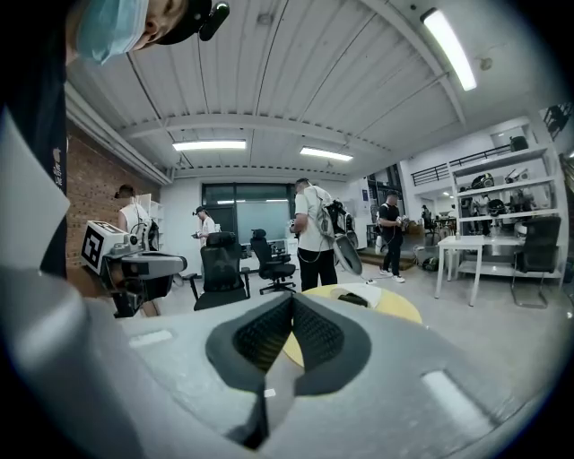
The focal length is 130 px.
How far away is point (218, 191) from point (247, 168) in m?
1.11

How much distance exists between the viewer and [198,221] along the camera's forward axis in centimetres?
327.5

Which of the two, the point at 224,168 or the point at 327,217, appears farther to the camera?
the point at 224,168

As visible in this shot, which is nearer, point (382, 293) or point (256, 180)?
point (382, 293)

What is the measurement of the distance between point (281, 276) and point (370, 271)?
211.2 centimetres

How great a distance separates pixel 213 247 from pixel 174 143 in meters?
1.80

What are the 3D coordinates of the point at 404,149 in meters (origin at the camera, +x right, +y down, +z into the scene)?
(2.911, -2.002, 2.577)

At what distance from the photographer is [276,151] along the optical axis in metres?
2.98

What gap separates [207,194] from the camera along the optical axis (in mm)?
3622

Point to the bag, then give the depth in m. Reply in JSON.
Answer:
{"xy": [358, 299], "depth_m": 0.509}

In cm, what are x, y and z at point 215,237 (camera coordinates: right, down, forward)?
(-93.6, 12.3, 157.4)

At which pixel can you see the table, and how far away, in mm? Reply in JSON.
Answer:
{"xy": [399, 310], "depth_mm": 454}

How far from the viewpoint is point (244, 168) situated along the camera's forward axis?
361.9 centimetres

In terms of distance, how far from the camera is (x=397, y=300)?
51.3 centimetres

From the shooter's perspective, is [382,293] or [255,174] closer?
[382,293]

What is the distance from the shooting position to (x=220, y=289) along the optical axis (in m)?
1.47

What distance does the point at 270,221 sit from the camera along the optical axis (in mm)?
4123

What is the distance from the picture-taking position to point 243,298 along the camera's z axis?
1.28 m

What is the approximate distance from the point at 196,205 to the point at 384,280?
4769mm
